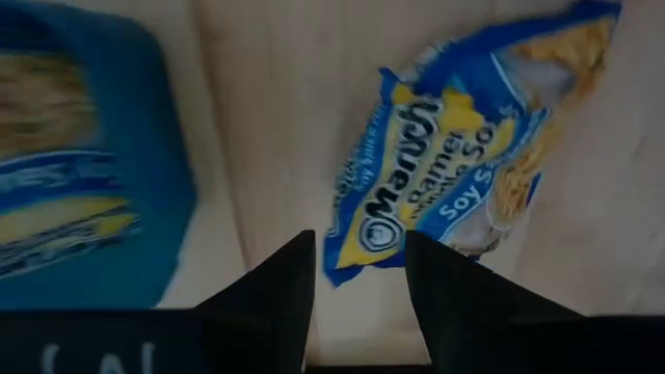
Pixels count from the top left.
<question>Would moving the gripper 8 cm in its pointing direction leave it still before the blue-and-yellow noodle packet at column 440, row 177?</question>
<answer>No</answer>
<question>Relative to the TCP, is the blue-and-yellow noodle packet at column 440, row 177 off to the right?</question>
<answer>Yes</answer>
